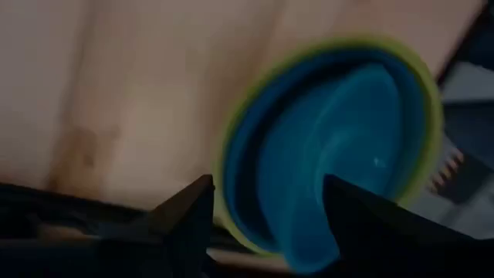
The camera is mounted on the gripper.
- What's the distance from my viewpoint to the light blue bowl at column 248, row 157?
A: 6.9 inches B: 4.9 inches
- A
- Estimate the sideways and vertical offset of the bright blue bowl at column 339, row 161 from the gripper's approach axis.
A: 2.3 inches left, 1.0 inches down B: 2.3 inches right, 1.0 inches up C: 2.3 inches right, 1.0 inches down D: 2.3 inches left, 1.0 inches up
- C
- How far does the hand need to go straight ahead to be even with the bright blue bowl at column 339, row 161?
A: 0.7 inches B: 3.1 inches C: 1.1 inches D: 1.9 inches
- B
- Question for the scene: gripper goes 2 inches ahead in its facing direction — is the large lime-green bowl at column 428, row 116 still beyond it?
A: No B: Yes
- B
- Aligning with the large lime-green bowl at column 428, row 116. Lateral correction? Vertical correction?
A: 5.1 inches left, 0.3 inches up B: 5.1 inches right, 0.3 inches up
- B
